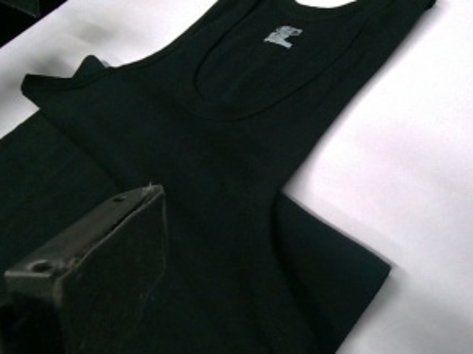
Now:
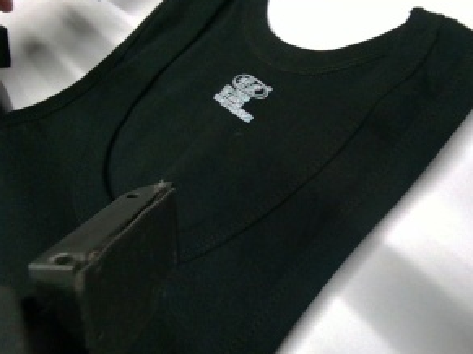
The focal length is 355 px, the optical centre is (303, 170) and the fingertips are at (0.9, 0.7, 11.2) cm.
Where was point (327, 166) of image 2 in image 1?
[334, 63]
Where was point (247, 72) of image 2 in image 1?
[285, 24]
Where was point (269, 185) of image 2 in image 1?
[304, 73]
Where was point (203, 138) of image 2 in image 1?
[260, 59]
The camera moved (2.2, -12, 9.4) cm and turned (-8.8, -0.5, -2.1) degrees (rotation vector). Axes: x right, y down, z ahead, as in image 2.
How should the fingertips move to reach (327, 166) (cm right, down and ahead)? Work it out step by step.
Match in image 1: (334, 63)
Lens distortion: small
Without the rotation = (334, 63) rotated by (8.8, 0.5, 2.1) degrees = (344, 1)
Disparity in y = 1 − 166 = -165 px
Pixels from centre = 1 − 170 = -169 px
Depth = (focal length × move down − pixels from centre × move ahead) ÷ disparity = (355 × (-12) − (-169) × 9.4) ÷ (-165) = (-4260 − (-1588.6)) ÷ (-165) = -2671.4 ÷ (-165) = 16.2 cm
Right of the camera = (x − centre x) × depth ÷ focal length = (327 − 303) × 16.2 ÷ 355 = 1.1 cm
Down from the camera = (y − centre y) × depth ÷ focal length = (166 − 170) × 16.2 ÷ 355 = -0.2 cm
Offset = (right, down, depth) − fingertips = (1.1, -0.2, 16.2) − (0.9, 0.7, 11.2) = (0.2, -0.9, 5.0) cm
Between the fingers? no
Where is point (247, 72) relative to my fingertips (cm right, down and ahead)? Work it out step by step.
Match in image 1: (285, 24)
Lens distortion: small
Without the rotation = (285, 24) rotated by (8.8, 0.5, 2.1) degrees = (294, -45)
Disparity in y = -45 − 72 = -117 px
Pixels from centre = -45 − 170 = -215 px
Depth = (focal length × move down − pixels from centre × move ahead) ÷ disparity = (355 × (-12) − (-215) × 9.4) ÷ (-117) = (-4260 − (-2021)) ÷ (-117) = -2239 ÷ (-117) = 19.1 cm
Right of the camera = (x − centre x) × depth ÷ focal length = (247 − 303) × 19.1 ÷ 355 = -3.0 cm
Down from the camera = (y − centre y) × depth ÷ focal length = (72 − 170) × 19.1 ÷ 355 = -5.3 cm
Offset = (right, down, depth) − fingertips = (-3.0, -5.3, 19.1) − (0.9, 0.7, 11.2) = (-3.9, -6.0, 7.9) cm
Between the fingers? no
